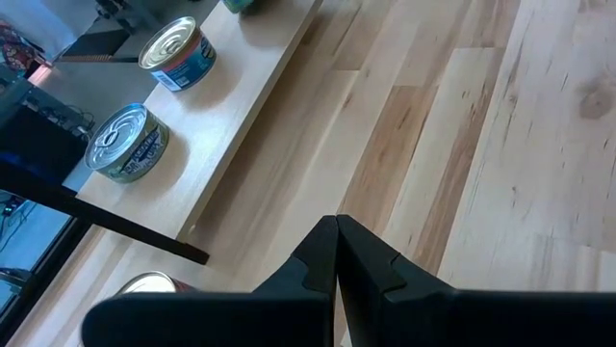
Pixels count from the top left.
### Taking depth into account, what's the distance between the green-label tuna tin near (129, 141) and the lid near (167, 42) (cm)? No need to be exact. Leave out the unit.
14

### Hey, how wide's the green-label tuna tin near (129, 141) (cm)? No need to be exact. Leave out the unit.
8

